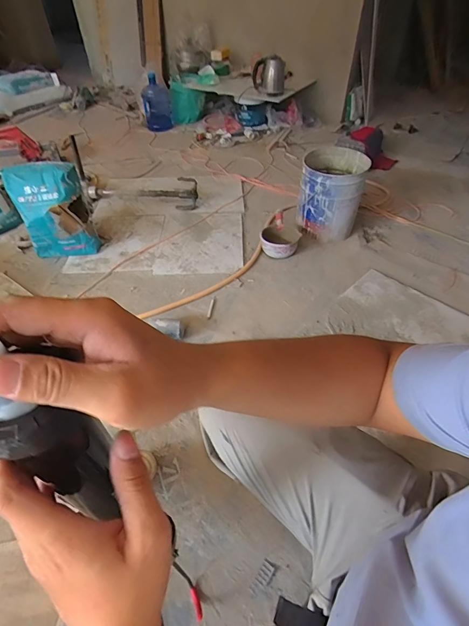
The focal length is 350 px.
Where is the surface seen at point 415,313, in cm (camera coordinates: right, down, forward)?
(67.5, 0.3, 130.6)

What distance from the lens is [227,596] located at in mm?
757

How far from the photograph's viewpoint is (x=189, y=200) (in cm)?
179.1

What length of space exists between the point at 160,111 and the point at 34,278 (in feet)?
5.462

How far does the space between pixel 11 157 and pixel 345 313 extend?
2.144 metres

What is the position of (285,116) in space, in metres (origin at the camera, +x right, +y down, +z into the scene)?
(0.352, -1.343, 2.397)

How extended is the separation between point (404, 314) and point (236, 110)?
200.3 cm

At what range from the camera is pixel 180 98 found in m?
2.528

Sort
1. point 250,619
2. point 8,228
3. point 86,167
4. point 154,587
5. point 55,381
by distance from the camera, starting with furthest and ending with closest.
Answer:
point 86,167 > point 8,228 > point 250,619 > point 154,587 > point 55,381

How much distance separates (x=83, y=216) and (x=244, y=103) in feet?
4.806

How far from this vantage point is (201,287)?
4.717 feet

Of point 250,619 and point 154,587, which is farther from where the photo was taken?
point 250,619

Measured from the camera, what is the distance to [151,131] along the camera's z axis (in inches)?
99.95

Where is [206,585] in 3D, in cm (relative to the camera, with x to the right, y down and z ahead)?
(-6.1, 59.7, 76.8)

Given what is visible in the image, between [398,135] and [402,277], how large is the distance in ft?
4.838

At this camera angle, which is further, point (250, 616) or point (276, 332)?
point (276, 332)

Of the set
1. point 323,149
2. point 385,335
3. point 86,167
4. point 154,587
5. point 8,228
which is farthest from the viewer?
point 86,167

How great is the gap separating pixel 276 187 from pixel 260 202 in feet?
1.005

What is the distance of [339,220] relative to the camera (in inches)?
60.33

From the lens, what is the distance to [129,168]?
214.8 cm

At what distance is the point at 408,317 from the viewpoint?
1299 mm

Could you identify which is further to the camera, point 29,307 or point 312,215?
point 312,215

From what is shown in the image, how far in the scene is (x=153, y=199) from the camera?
1823 millimetres
